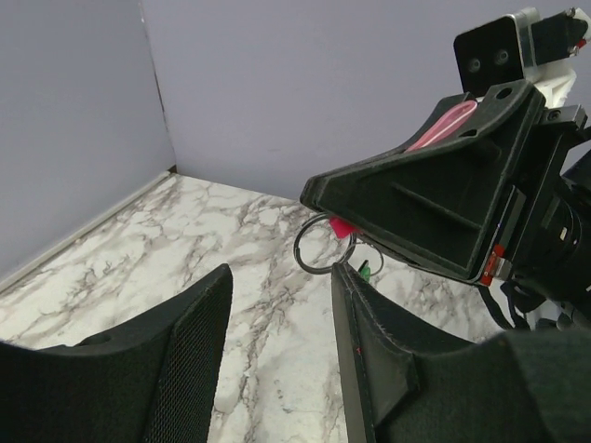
1. I'm trying to figure out if point (36, 76) or point (229, 209) is closer to the camera. Which?
Point (36, 76).
2. Estimate how far from the lens point (371, 93) is. (Unit: cm)
Approx. 62cm.
3. does point (355, 69) exceed 140cm in distance from the camera
No.
4. Tell me how far into the scene point (170, 258) sits, measured from the camera. (Unit: cm)
Approx. 60cm.
5. What's the length of the vector from point (229, 209) to point (96, 248) in cm?
Approx. 24cm.
6. Need depth of point (404, 359) from the camera. (Unit: cm)
Approx. 5cm.
7. Tell me the distance between the camera and point (96, 248). (Unit: cm)
Approx. 62cm.
8. what is distance between point (404, 359) and point (170, 258)
(Unit: cm)
Approx. 59cm.
